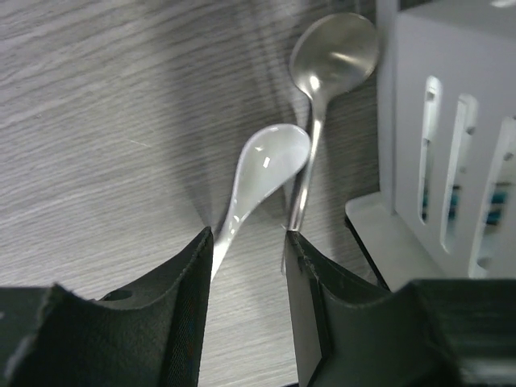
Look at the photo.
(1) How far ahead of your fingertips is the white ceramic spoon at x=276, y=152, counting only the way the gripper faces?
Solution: Approximately 1.2 centimetres.
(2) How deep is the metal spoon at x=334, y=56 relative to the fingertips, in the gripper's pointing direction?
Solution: 2.1 centimetres forward.
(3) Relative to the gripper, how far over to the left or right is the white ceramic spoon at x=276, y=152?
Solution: Should be 1.1 centimetres to the right.
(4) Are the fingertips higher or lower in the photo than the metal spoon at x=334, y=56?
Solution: In the photo, the fingertips appear lower than the metal spoon at x=334, y=56.
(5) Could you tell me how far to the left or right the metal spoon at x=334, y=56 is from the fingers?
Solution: Approximately 2.9 centimetres to the right.
